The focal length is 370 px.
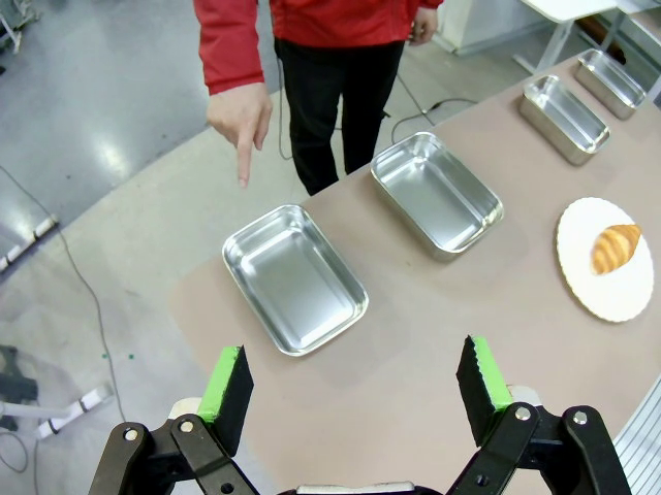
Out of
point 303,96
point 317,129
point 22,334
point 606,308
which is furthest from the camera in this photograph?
point 22,334

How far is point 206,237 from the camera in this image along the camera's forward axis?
1.561 m

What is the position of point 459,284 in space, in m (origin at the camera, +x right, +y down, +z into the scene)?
(0.182, 0.044, 0.510)

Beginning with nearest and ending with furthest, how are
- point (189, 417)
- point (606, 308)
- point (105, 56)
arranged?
point (189, 417) < point (606, 308) < point (105, 56)

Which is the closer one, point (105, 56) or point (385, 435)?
point (385, 435)

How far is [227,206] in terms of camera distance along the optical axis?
1.611m

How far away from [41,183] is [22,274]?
552mm

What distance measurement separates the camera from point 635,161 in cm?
59.4

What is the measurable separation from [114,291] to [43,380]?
22.92 inches

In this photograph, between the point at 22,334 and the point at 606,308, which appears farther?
the point at 22,334

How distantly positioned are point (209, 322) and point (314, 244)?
0.604ft

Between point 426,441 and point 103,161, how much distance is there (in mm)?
2012

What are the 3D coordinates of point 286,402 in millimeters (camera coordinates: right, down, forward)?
(-57, 193, 454)

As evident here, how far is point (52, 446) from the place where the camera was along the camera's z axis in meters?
1.172

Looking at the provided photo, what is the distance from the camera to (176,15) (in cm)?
215.5

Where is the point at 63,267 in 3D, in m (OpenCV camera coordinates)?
(-1.321, 0.072, 1.524)

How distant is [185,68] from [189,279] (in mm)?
1906

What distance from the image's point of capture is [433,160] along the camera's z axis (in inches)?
22.33

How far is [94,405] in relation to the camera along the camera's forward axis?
124.4 cm

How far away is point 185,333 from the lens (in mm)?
489

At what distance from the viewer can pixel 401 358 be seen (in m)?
0.473

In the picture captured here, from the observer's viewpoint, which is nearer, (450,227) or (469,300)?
(469,300)

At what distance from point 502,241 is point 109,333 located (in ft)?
5.039
